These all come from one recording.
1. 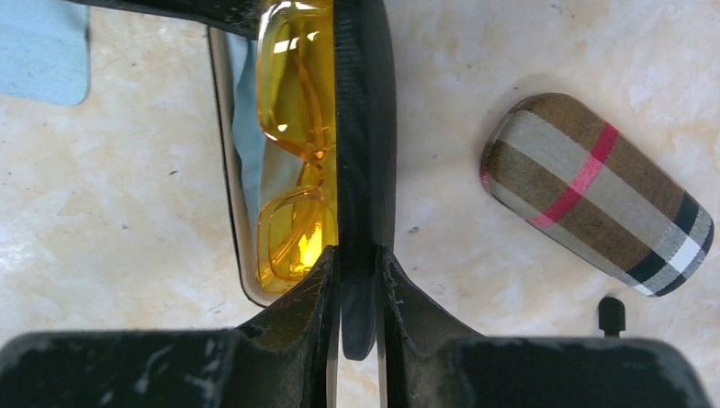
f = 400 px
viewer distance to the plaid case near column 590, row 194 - 19.0 cm
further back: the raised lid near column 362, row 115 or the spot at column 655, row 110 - the spot at column 655, row 110
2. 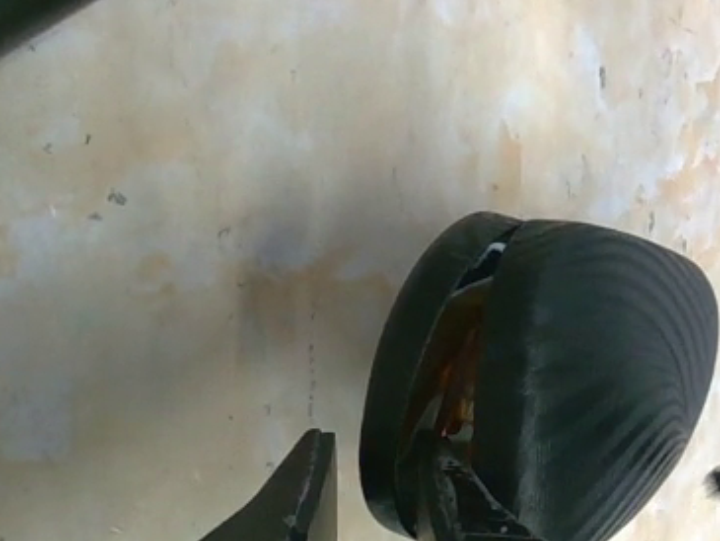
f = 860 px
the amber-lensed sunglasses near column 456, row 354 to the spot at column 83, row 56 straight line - 7.5 cm
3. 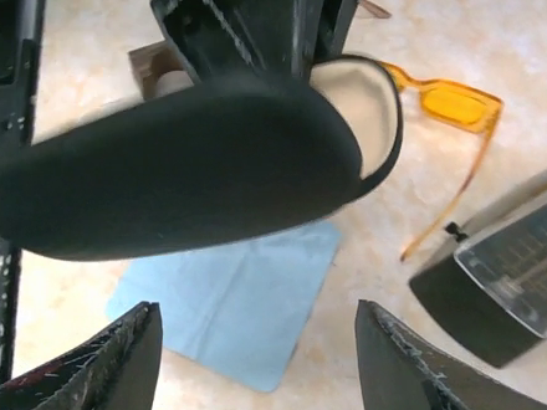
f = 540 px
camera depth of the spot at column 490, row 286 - 34.3 cm
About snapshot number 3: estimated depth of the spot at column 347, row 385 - 37.2 cm
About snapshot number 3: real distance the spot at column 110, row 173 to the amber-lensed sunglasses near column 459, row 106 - 37.3 cm
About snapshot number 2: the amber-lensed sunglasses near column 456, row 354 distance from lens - 14.0 cm
